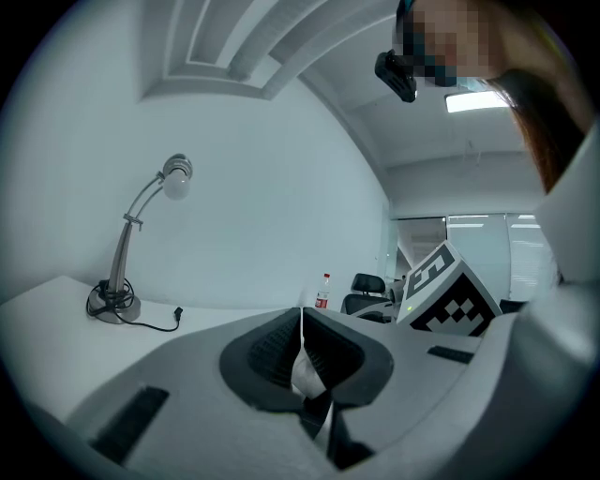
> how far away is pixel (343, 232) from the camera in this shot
1.120 m
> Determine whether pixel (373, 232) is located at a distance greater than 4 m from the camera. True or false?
false
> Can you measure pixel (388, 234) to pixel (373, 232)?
0.633 m
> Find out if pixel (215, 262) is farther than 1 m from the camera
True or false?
false
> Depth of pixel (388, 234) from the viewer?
2.008 m
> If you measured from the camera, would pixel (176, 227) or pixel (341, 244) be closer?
pixel (176, 227)
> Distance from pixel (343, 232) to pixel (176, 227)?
1.060 m
